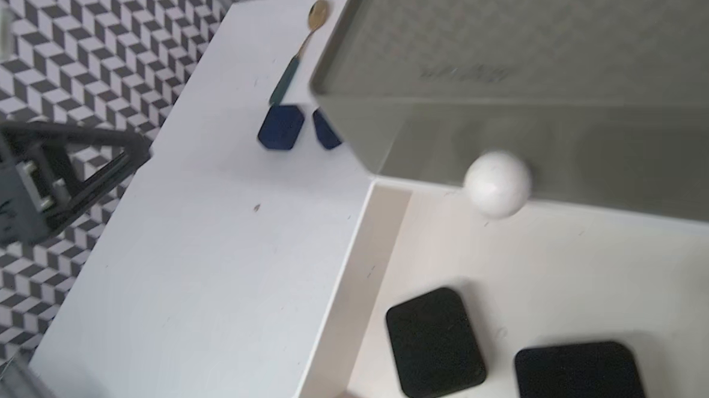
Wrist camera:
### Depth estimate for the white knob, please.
169 millimeters

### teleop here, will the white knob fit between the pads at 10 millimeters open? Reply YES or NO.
NO

